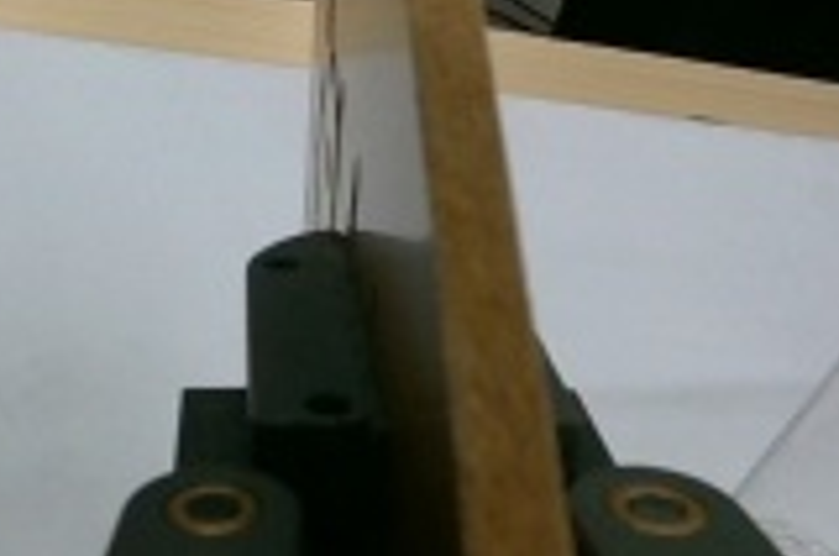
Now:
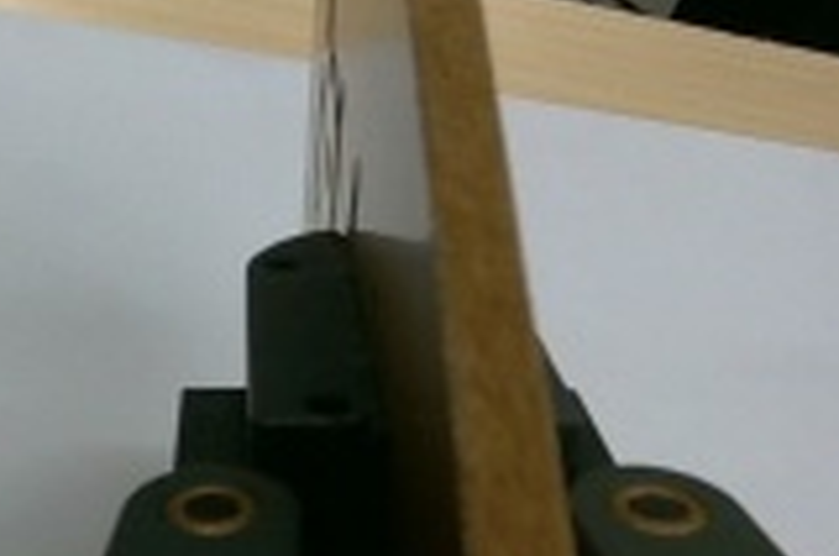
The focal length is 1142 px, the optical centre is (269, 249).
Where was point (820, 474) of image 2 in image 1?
[600, 313]
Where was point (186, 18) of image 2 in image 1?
[107, 34]
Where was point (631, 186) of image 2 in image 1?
hidden
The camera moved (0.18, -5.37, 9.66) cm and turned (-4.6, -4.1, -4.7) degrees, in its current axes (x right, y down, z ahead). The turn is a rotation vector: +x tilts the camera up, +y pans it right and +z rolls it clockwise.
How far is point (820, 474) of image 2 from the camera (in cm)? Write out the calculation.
In image 1: (600, 313)
Lens distortion: small
Corrected for the turn = (600, 313) rotated by (4.6, 4.1, 4.7) degrees = (687, 253)
Parallax in y = 253 − 474 = -221 px
Pixels from centre = 253 − 249 = 4 px
Depth = (focal length × move down − pixels from centre × move ahead) / parallax = (1142 × (-5.37) − 4 × 9.66) / (-221) = (-6132.54 − 38.64) / (-221) = -6171.18 / (-221) = 27.9 cm
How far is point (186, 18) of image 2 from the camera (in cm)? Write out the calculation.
In image 1: (107, 34)
Lens distortion: small
Corrected for the turn = (107, 34) rotated by (4.6, 4.1, 4.7) degrees = (209, -70)
Parallax in y = -70 − 18 = -88 px
Pixels from centre = -70 − 249 = -319 px
Depth = (focal length × move down − pixels from centre × move ahead) / parallax = (1142 × (-5.37) − (-319) × 9.66) / (-88) = (-6132.54 − (-3081.54)) / (-88) = -3051 / (-88) = 34.7 cm
